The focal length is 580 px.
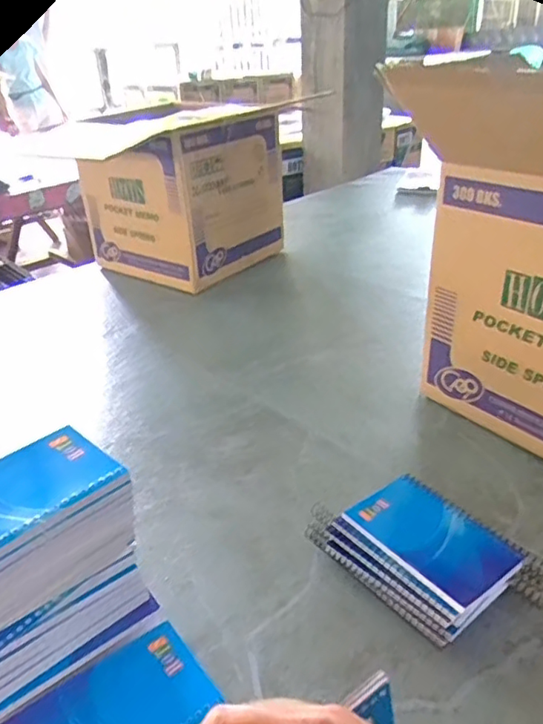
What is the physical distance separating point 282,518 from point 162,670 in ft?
0.691

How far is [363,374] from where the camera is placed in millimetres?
825

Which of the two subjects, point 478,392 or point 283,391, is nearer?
point 478,392

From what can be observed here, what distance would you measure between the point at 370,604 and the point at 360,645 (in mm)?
38

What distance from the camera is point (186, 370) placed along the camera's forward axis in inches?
34.48

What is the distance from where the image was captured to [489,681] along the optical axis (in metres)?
0.432

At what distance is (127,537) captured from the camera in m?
0.400

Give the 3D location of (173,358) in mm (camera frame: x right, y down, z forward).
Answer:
(-151, -5, 898)

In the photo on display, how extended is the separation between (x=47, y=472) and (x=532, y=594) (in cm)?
39.7

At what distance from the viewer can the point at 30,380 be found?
1584 mm

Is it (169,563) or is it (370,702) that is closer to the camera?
(370,702)

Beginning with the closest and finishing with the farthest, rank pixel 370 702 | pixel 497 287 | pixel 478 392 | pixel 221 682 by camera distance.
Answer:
1. pixel 370 702
2. pixel 221 682
3. pixel 497 287
4. pixel 478 392

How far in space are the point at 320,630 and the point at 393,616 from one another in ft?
0.199

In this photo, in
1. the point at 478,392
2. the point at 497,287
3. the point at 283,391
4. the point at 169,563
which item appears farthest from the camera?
the point at 283,391

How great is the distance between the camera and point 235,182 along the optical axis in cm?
113.4

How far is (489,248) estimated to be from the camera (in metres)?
0.586

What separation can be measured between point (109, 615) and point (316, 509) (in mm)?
200

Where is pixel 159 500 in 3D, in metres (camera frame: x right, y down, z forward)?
(-0.118, 0.147, 0.614)

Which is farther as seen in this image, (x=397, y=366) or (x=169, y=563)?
(x=397, y=366)

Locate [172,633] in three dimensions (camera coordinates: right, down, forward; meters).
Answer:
(-0.071, 0.195, 0.416)

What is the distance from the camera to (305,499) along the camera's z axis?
1.947 feet

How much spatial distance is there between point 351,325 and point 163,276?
40.3 cm

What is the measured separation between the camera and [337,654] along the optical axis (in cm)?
45.7
